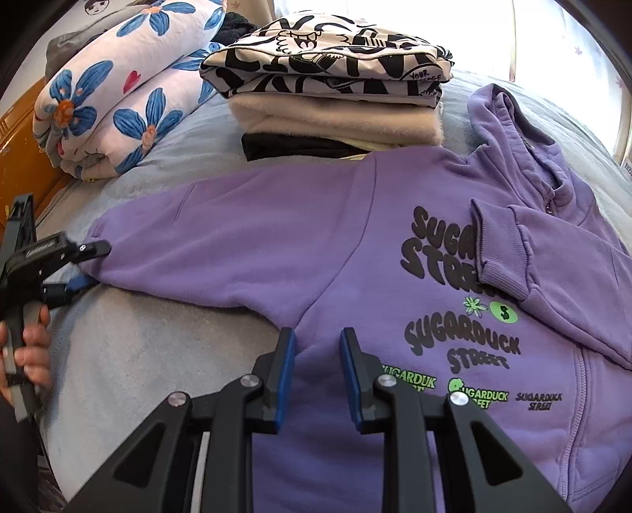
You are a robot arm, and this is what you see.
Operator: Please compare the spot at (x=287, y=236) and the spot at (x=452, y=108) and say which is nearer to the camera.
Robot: The spot at (x=287, y=236).
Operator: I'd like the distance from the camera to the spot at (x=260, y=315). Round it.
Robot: Approx. 16 centimetres.
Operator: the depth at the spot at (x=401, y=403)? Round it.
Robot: Approx. 6 centimetres.
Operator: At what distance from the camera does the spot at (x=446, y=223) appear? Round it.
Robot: Approx. 18 centimetres.
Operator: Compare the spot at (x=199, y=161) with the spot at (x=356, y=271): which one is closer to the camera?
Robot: The spot at (x=356, y=271).
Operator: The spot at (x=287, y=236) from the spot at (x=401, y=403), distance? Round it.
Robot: Approx. 15 centimetres.
